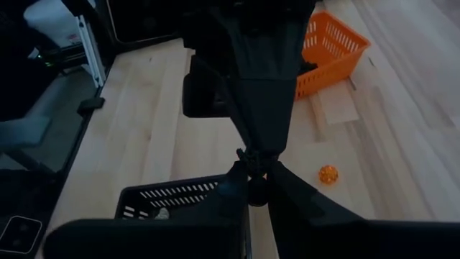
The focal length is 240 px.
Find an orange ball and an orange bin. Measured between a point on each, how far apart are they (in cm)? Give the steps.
Orange ball: at (328, 173), depth ≈ 27.3 cm
Orange bin: at (334, 44), depth ≈ 37.2 cm
Difference in the image plane ≈ 19.4 cm
Depth difference = 37.2 − 27.3 = 9.9 cm
Total distance = √(difference in the image plane² + depth difference²) = √(19.4² + 9.9²) = 21.8 cm
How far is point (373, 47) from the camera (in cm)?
37.8
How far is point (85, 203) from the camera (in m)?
0.352
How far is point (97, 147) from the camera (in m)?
0.413
